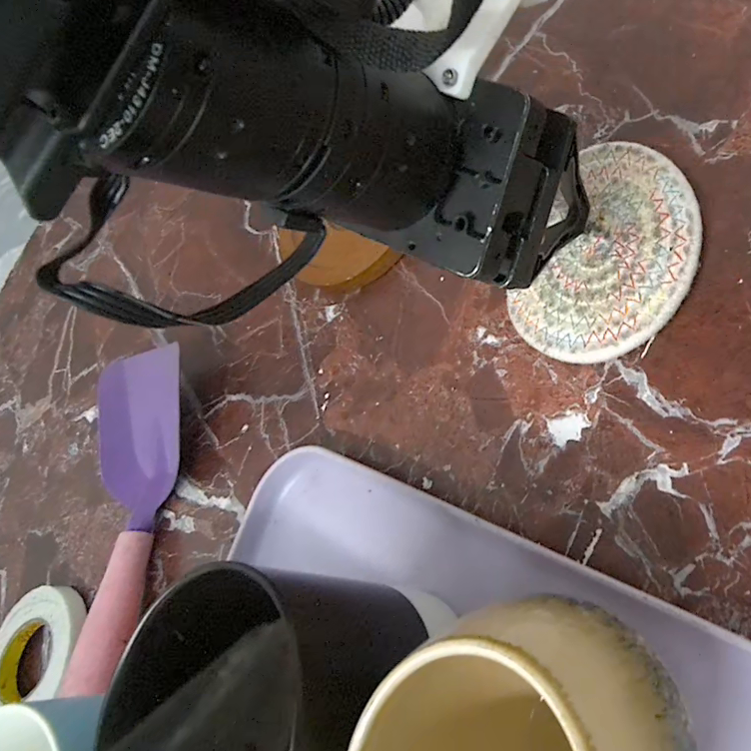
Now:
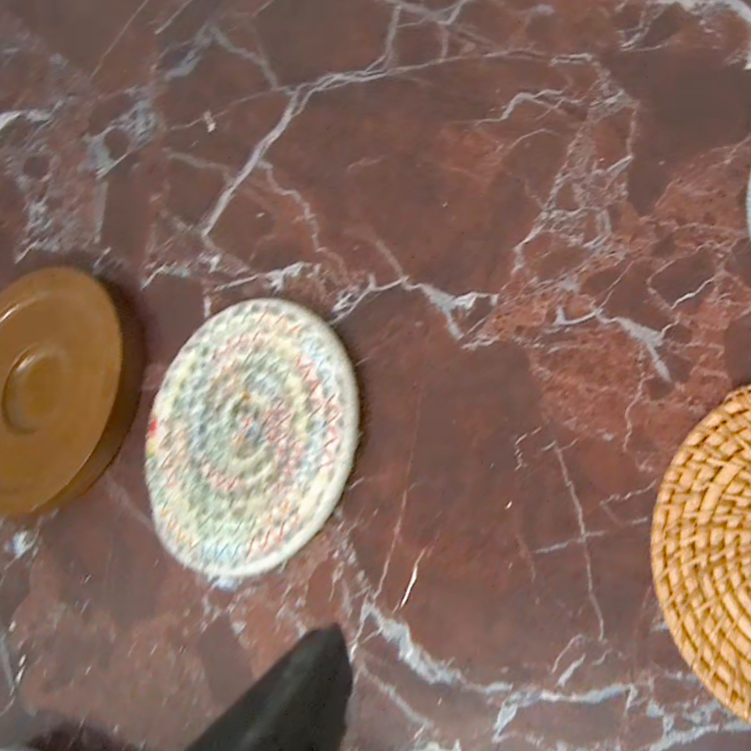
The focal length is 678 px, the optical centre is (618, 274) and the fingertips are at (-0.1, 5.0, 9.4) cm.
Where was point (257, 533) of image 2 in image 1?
[521, 303]
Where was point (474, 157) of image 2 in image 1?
[721, 18]
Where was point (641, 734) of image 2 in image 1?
out of view
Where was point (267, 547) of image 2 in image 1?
[528, 314]
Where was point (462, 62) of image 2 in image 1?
out of view
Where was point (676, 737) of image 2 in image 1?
out of view
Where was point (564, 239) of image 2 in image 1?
out of view
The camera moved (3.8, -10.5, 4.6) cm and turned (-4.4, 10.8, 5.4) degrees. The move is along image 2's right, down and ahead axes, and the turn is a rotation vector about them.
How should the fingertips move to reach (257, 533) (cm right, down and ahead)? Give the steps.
Same point in image 1: (521, 303)
Lens distortion: small
Without the rotation = (521, 303) rotated by (4.4, -10.8, -5.4) degrees = (386, 267)
Parallax in y = 267 - 533 = -266 px
Pixels from centre = 267 - 274 = -7 px
Depth = (focal length * move down - pixels from centre * move ahead) / parallax = (678 * (-10.5) - (-7) * 4.6) / (-266) = (-7119 - (-32.2)) / (-266) = -7086.8 / (-266) = 26.6 cm
Right of the camera ≈ -14.1 cm
Down from the camera ≈ 9.5 cm
From the fingertips = (right, down, depth) - fingertips = (-14.1, 9.5, 26.6) - (-0.1, 5.0, 9.4) = (-14.0, 4.5, 17.2) cm
Between the fingers? no
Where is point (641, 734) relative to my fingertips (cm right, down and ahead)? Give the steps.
Same point in image 1: out of view, so can't triangulate
Estimated depth ≈ 22.7 cm
Right of the camera ≈ 0.8 cm
Down from the camera ≈ 14.4 cm
From the fingertips = (right, down, depth) - fingertips = (0.8, 14.4, 22.7) - (-0.1, 5.0, 9.4) = (0.9, 9.4, 13.3) cm
Between the fingers? no
